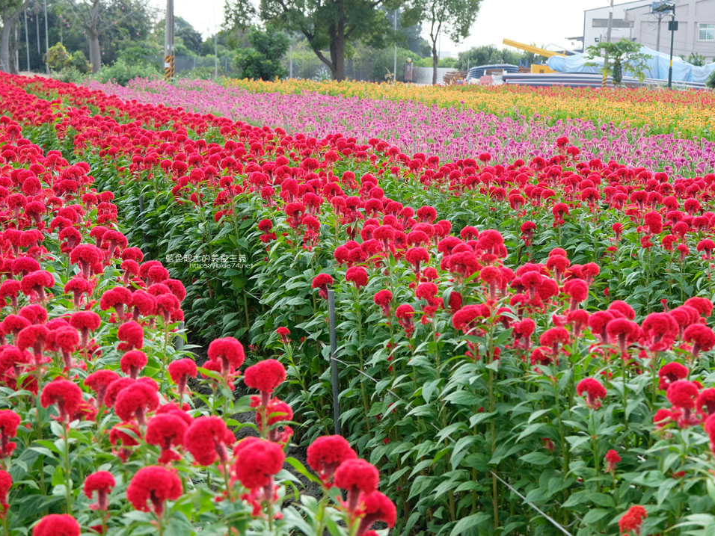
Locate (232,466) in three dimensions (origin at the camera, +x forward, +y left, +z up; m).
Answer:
(2.07, 0.35, -0.55)

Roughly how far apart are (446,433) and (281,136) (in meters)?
6.67

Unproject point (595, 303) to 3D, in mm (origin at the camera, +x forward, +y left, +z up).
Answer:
(5403, -1731, -261)

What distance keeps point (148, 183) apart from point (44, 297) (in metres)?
4.41

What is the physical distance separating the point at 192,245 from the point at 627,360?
14.9ft

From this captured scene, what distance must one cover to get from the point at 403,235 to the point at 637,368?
5.07 ft

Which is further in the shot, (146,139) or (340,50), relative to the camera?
(340,50)

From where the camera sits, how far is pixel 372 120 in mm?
14818

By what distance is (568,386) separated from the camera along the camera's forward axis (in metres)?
3.01

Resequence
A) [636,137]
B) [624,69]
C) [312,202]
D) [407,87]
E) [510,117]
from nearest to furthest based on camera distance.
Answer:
[312,202]
[636,137]
[510,117]
[407,87]
[624,69]

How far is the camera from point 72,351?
270 cm

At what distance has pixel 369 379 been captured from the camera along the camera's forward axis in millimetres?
4625

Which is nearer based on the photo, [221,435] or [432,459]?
[221,435]

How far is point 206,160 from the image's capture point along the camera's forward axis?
24.7ft

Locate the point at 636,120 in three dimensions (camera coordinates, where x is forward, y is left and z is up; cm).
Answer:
(1566, -587, 311)

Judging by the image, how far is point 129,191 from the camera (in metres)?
8.13

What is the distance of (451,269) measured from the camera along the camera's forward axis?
3.43m

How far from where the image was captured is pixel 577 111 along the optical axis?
18.0 m

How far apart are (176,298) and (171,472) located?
1.37 metres

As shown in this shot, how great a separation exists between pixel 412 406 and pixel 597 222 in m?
2.64

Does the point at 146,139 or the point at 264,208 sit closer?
the point at 264,208

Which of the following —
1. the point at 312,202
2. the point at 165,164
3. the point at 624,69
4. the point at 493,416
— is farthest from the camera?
the point at 624,69

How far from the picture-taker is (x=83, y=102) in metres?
16.1
